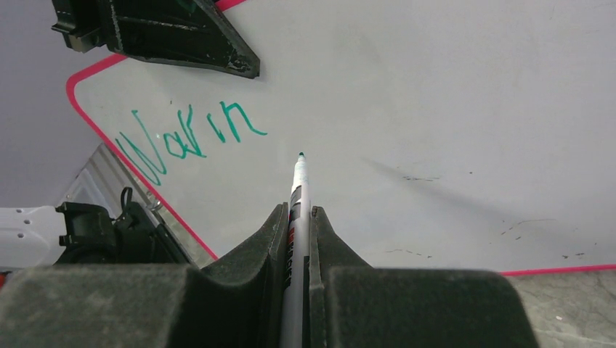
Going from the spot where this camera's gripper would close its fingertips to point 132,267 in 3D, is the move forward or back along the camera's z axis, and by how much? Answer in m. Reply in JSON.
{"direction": "back", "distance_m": 0.114}

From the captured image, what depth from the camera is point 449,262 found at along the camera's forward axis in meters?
0.290

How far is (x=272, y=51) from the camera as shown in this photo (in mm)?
196

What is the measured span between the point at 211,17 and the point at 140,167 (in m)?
0.164

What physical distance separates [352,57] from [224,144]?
0.121 m

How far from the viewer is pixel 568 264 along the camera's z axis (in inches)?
10.66

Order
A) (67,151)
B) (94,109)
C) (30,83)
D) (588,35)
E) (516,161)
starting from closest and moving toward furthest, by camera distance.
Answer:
1. (588,35)
2. (516,161)
3. (94,109)
4. (30,83)
5. (67,151)

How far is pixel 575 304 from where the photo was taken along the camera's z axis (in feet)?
0.929

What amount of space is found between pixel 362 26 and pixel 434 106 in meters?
0.068

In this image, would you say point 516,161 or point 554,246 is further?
point 554,246

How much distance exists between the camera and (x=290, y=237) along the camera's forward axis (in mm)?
117

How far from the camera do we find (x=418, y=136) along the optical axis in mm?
217

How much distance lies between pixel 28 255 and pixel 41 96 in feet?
1.116

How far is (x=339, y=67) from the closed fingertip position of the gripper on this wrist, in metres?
0.098

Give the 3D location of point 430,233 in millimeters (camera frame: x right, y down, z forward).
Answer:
(101, 53, 271)

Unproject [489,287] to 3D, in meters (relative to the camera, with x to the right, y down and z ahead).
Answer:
(0.019, 0.012, 0.034)

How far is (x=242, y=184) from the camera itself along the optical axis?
271mm

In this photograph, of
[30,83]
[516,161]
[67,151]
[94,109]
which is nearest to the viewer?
[516,161]

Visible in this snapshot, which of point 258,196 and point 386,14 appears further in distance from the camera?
point 258,196

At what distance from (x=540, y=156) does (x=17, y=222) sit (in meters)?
0.505

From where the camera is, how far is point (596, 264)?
10.50 inches

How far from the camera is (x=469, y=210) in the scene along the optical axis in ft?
0.819

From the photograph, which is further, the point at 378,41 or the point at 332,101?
the point at 332,101

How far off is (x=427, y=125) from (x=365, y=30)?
0.247 feet

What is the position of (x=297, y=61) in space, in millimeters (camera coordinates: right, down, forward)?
(-10, -70, 197)

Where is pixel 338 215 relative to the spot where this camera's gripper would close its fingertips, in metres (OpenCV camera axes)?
(0.027, 0.018, 0.124)

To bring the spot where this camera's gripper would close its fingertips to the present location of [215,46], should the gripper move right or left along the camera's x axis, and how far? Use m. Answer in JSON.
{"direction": "left", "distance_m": 0.054}
